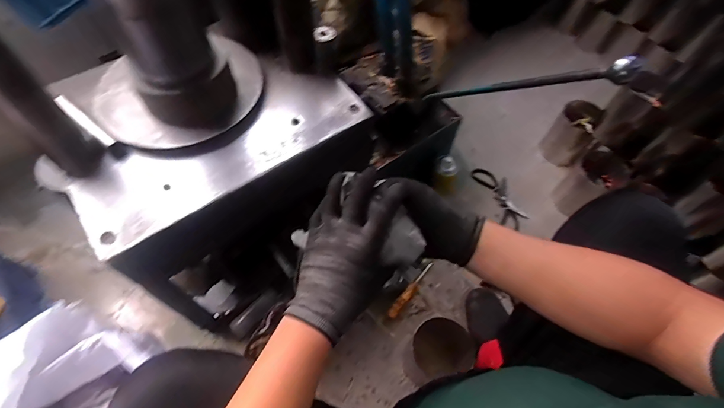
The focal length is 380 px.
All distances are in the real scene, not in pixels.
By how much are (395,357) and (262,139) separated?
1.885ft

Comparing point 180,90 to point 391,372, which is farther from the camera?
point 391,372

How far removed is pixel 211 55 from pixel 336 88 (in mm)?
216

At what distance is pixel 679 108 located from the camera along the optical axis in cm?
81.0

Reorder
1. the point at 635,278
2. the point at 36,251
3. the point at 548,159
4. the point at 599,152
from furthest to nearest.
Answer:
1. the point at 548,159
2. the point at 599,152
3. the point at 36,251
4. the point at 635,278

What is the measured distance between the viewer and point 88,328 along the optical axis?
0.60m

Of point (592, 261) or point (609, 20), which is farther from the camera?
point (609, 20)

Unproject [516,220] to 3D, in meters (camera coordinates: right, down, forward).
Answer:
(0.443, 0.048, 1.073)

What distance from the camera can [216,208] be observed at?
76.6cm

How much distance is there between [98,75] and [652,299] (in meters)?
0.85

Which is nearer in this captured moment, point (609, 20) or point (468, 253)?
point (468, 253)

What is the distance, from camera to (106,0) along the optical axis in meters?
0.44

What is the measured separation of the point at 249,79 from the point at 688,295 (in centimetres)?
66.5

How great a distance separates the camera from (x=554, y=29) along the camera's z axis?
1.33 metres

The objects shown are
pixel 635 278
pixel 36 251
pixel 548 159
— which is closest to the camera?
pixel 635 278

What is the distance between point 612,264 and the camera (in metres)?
0.42

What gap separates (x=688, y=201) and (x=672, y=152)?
13.0 centimetres

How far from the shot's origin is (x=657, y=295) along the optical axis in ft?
1.29

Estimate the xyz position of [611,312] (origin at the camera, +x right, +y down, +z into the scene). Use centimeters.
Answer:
(27.4, 11.9, 41.2)

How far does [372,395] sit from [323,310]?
52.6cm

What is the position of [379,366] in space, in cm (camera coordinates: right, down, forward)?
(4.0, 36.6, 84.8)

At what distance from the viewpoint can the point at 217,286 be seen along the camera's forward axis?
2.654 feet

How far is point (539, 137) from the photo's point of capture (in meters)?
1.14
